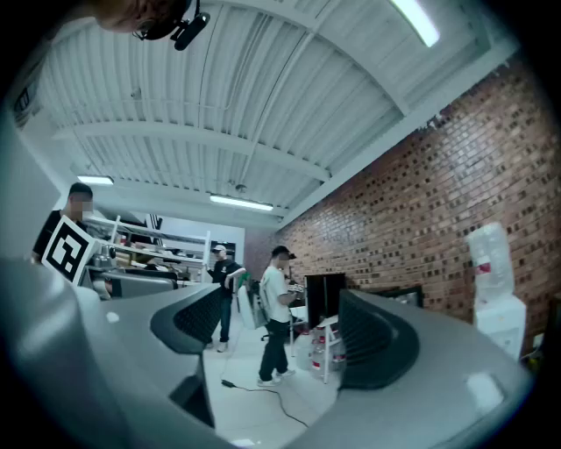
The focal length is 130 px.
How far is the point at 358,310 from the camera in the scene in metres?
0.06

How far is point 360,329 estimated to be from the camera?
0.05 metres

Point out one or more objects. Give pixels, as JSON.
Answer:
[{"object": "white shirt", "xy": [275, 307]}]
